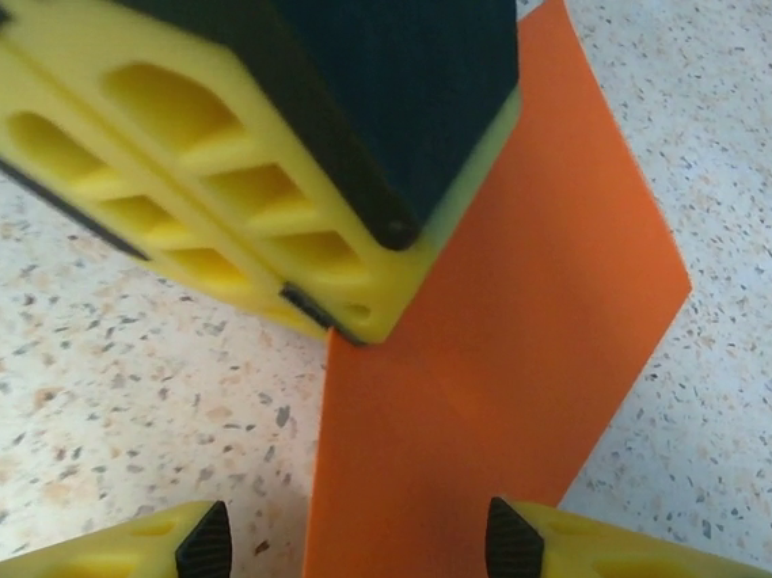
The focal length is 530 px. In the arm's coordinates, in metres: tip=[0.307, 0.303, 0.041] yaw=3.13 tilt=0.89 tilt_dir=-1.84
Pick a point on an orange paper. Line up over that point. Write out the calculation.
Orange paper: pixel (487, 399)
Going straight down, the gripper lands at: (347, 529)
Offset right in the image ≈ 0.036 m
Offset up in the image ≈ 0.028 m
Image right, in the arm's axes = (cos(yaw), sin(yaw)) = (cos(3.13), sin(3.13)) = (-1.000, 0.012)
Image up, in the arm's axes = (-sin(yaw), cos(yaw)) = (-0.012, -1.000)
Move = offset right × image right + offset up × image up = 0.036 × (-1.000, 0.012) + 0.028 × (-0.012, -1.000) = (-0.036, -0.028) m
Target = tip + move = (0.307, 0.303) + (-0.036, -0.028) = (0.271, 0.275) m
Length of the move = √((-0.036)² + (-0.028)²) = 0.046 m
Already lined up (within 0.02 m)? 0.046 ≥ 0.02, so no
